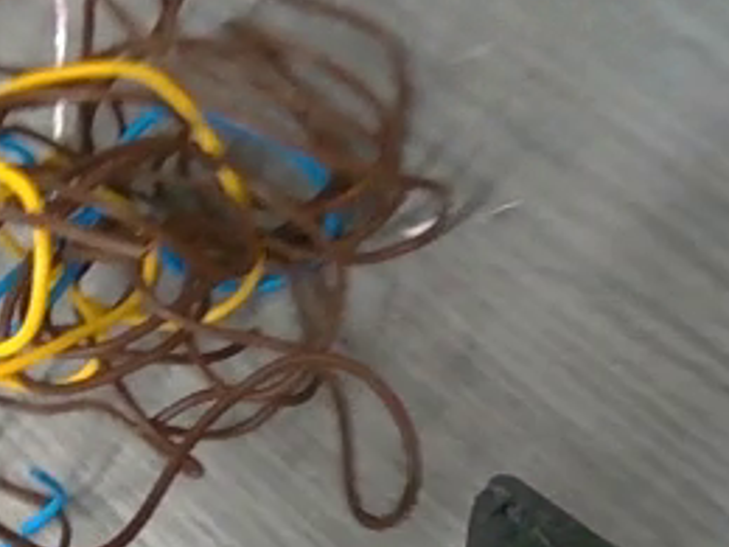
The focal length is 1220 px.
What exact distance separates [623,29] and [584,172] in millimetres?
22

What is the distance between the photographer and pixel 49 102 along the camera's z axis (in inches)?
7.65

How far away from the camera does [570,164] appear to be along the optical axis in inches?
7.45

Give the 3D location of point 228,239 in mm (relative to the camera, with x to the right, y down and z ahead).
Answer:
(-22, -5, 189)

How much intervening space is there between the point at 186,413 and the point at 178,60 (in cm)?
6.0

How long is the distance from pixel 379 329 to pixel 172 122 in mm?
48

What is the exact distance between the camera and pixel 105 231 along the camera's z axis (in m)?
0.18

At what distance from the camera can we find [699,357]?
0.600 feet

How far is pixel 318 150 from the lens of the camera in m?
0.20

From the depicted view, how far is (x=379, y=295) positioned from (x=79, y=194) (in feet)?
0.17

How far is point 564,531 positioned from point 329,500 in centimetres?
8.2

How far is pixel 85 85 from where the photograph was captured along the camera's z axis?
0.19 m

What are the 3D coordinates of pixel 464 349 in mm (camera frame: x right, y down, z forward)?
(15, 12, 193)

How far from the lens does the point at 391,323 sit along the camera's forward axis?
0.20 meters

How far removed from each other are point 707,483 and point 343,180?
0.07 metres

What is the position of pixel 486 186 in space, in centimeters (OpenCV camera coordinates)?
(1.8, -1.3, 19.3)

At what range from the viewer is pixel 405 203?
196 mm

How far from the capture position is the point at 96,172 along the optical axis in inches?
7.23
